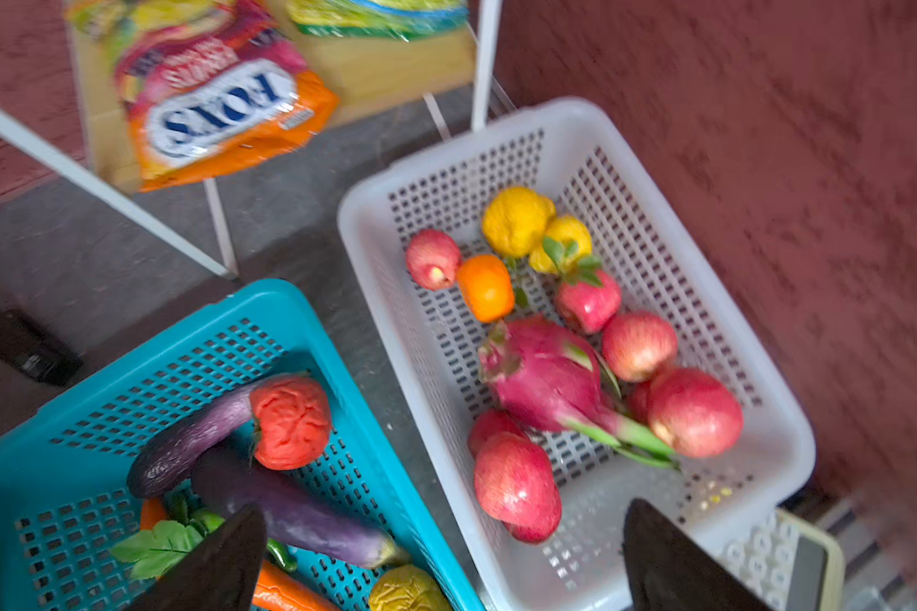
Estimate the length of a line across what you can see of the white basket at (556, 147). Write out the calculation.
Actual span ~ 26.5 cm
Edge pixels: (422, 437), (709, 267)
Span in pixels = sqrt((709 - 422)**2 + (437 - 267)**2) = 334 px
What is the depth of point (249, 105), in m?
0.240
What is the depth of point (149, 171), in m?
0.227
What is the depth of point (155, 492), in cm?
31.9
